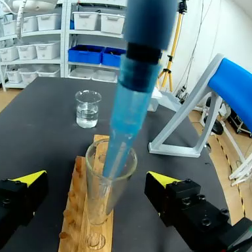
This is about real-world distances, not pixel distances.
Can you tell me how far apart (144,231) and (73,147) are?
23.7cm

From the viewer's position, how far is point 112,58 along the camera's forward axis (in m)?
1.477

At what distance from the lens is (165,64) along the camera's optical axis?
6.789 ft

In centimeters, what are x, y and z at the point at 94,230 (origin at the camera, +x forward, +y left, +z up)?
(16.5, 4.0, -16.3)

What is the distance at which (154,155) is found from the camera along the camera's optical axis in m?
0.339

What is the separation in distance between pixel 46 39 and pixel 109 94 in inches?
80.94

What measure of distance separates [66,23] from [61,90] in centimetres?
135.7

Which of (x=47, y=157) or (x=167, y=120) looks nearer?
(x=47, y=157)

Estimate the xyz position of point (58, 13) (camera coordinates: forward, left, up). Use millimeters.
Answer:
(1155, 752, 1428)

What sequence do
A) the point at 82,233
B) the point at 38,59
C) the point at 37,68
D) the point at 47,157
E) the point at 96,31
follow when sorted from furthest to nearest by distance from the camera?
1. the point at 37,68
2. the point at 38,59
3. the point at 96,31
4. the point at 47,157
5. the point at 82,233

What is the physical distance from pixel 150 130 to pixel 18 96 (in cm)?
49.2

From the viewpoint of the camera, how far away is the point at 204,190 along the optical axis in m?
0.280

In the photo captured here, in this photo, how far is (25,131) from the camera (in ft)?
0.962

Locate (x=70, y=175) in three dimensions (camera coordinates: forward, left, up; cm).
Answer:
(24.6, 10.7, -9.9)

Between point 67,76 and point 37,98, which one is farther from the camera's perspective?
point 67,76

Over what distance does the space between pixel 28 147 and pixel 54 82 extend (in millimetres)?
383

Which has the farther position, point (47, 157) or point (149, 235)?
point (47, 157)

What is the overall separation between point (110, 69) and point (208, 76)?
79.74 inches

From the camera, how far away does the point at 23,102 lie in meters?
0.382

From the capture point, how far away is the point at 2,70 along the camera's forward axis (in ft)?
5.002

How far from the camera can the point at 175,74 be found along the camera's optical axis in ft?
7.385

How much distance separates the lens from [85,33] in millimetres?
1302

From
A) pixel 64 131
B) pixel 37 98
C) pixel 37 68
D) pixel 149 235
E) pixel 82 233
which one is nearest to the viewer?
pixel 82 233
